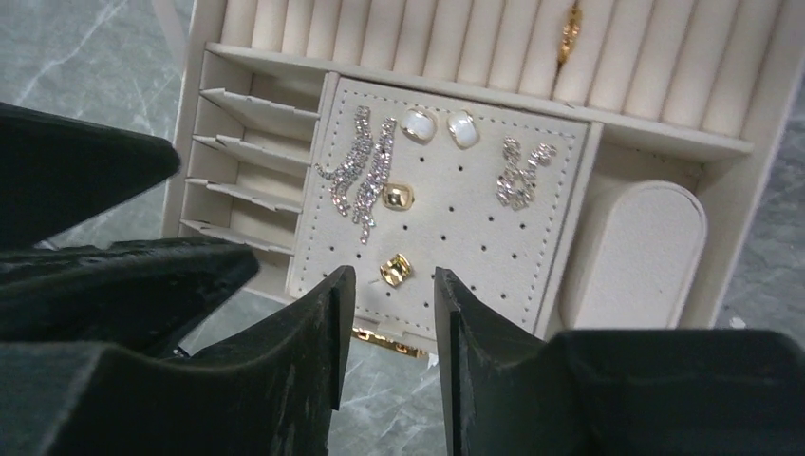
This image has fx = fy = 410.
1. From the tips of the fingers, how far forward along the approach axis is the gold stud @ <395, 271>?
0.012 m.
